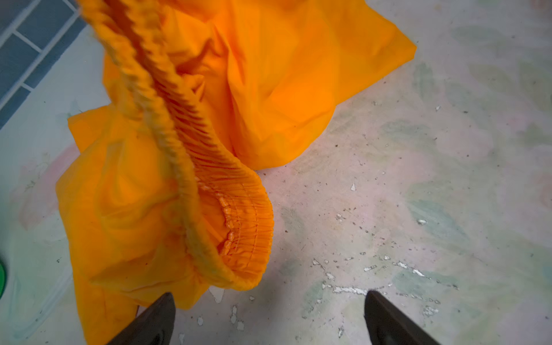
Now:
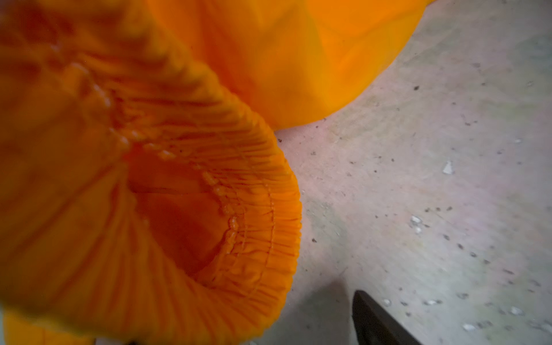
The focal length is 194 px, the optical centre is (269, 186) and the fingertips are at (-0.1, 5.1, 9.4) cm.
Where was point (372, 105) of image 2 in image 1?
[314, 154]
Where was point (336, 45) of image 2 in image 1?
[291, 129]
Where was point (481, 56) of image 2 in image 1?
[365, 130]
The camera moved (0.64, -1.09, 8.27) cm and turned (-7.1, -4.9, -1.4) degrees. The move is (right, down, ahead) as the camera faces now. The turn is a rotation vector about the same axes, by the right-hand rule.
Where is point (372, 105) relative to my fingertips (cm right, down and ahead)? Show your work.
Match in image 1: (314, 154)
Lens distortion: small
Corrected for the turn = (314, 154) rotated by (7.1, 4.9, 1.4) degrees = (335, 129)
Shift in x = 335 - 372 = -37 px
Pixels from centre = 335 - 269 = 66 px
Depth = (focal length * move right - pixels from centre * move ahead) / shift = (194 * 0.64 - 66 * 8.27) / (-37) = (124.16 - 545.82) / (-37) = -421.66 / (-37) = 11.4 cm
Right of the camera ~ 6.1 cm
Down from the camera ~ -4.5 cm
From the fingertips = (right, down, depth) - fingertips = (6.1, -4.5, 11.4) - (-0.1, 5.1, 9.4) = (6.2, -9.6, 2.0) cm
Is that point where the fingertips would close? no
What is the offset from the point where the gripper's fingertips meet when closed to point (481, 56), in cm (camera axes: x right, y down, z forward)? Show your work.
Match in image 1: (365, 130)
Lens distortion: small
Corrected for the turn = (365, 130) rotated by (7.1, 4.9, 1.4) degrees = (394, 102)
Shift in x = 394 - 481 = -87 px
Pixels from centre = 394 - 269 = 125 px
Depth = (focal length * move right - pixels from centre * move ahead) / shift = (194 * 0.64 - 125 * 8.27) / (-87) = (124.16 - 1033.75) / (-87) = -909.59 / (-87) = 10.5 cm
Right of the camera ~ 11.5 cm
Down from the camera ~ -6.6 cm
From the fingertips = (right, down, depth) - fingertips = (11.5, -6.6, 10.5) - (-0.1, 5.1, 9.4) = (11.6, -11.7, 1.1) cm
Is that point where the fingertips would close? no
